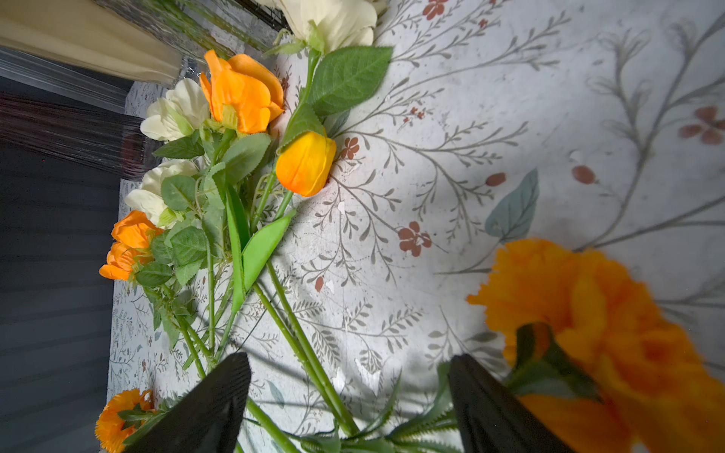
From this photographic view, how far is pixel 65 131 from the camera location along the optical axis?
13.88 inches

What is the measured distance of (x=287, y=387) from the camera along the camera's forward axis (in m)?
0.20

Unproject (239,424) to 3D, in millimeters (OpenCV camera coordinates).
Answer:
(-40, 68, 91)

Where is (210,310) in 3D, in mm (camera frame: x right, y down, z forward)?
(-138, 82, 249)

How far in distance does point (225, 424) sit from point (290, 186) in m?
0.12

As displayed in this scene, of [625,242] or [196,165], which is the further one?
[196,165]

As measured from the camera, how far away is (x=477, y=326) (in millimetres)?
123

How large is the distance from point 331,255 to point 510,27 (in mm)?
157

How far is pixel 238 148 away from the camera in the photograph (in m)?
0.22

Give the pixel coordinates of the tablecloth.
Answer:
(509,117)

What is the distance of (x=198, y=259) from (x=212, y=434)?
216 millimetres

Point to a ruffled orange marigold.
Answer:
[588,314]

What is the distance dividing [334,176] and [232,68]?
12.3 centimetres

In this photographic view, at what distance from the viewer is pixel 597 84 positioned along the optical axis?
4.05 inches

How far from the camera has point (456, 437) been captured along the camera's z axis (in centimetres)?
11.8

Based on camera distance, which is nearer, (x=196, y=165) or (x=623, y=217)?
(x=623, y=217)

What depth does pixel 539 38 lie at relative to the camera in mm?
116

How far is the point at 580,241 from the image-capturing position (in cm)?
10.2

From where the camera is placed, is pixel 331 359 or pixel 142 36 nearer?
pixel 331 359
